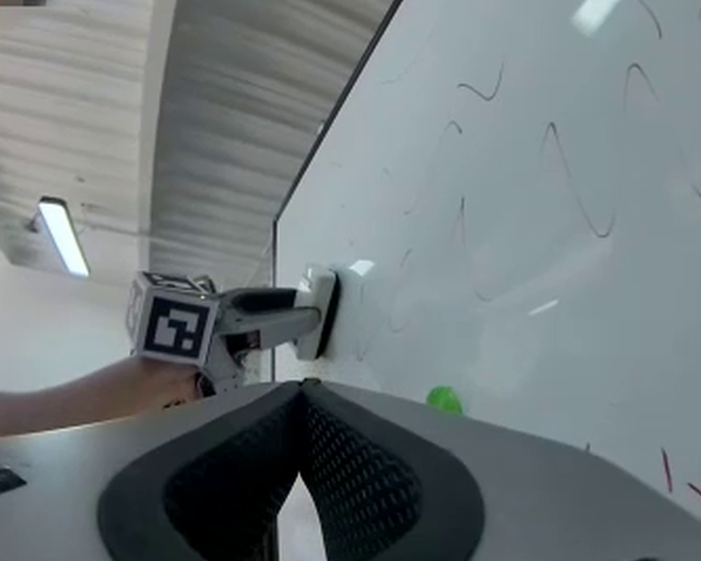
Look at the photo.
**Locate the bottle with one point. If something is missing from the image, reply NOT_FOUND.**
NOT_FOUND

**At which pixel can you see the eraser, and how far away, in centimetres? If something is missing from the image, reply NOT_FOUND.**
column 324, row 309, 37 cm

